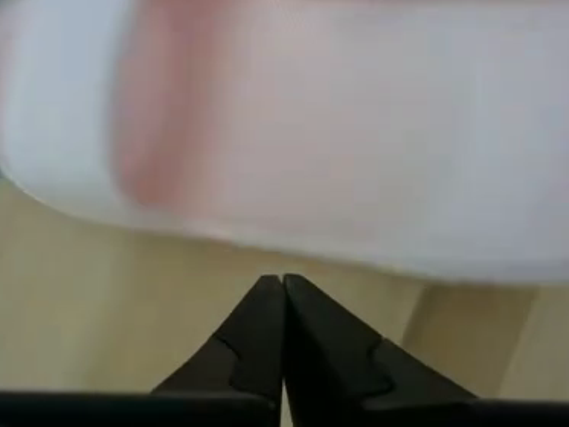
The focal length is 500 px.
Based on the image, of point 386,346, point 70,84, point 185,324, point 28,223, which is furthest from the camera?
point 28,223

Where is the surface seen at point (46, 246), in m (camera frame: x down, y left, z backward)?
(0.014, 0.104, -0.206)

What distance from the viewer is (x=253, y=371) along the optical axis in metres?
0.064

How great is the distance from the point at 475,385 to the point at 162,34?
16.4 cm

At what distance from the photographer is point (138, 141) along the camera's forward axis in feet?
0.504

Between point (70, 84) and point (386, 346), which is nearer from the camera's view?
point (386, 346)

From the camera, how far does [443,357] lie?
7.38 inches

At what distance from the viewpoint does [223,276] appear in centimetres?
17.8

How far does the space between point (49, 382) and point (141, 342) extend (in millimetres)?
45

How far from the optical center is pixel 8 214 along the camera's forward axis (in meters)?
0.217

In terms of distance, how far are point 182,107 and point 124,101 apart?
20 millimetres

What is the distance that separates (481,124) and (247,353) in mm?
96

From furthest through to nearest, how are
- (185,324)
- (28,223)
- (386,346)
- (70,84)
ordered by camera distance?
(28,223) → (185,324) → (70,84) → (386,346)

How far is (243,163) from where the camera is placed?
0.155 m

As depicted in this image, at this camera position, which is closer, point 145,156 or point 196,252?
point 145,156

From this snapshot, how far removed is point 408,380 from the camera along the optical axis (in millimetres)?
64

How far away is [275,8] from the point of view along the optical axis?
0.165 metres

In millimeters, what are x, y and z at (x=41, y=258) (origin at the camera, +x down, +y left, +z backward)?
(20, 106, -205)

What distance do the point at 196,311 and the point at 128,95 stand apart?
0.080m

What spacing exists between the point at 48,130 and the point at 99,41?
0.112 ft

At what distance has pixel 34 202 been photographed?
21.5 centimetres

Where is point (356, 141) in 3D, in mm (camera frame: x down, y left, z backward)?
(-21, -20, -145)

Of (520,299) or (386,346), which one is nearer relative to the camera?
(386,346)
